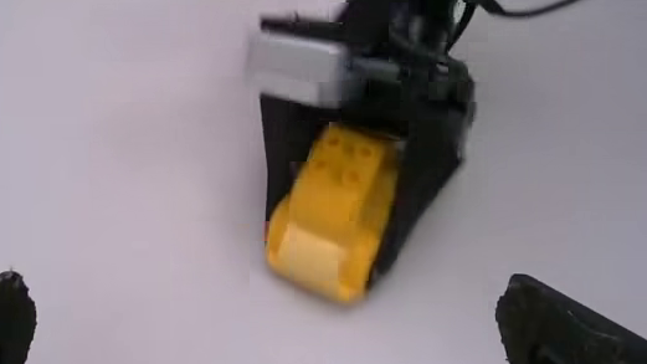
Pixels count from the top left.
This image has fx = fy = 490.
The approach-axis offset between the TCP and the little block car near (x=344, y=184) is 5.1 in.
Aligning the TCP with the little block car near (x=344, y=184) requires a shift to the right.
